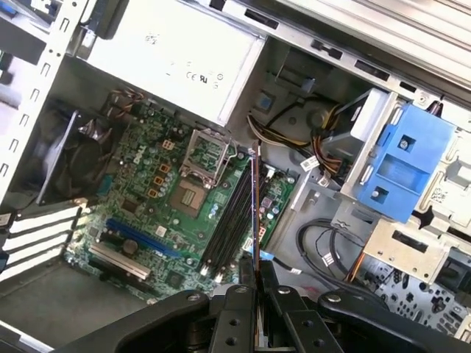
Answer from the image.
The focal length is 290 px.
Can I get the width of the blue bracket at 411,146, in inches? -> Something like 1.7 in.
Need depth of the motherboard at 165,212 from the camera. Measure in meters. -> Maybe 0.389 m.
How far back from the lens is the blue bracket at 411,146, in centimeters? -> That's 21.8 cm.
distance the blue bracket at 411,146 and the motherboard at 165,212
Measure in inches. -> They're about 11.5 in apart.
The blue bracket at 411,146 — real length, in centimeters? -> 8.1 cm, roughly.
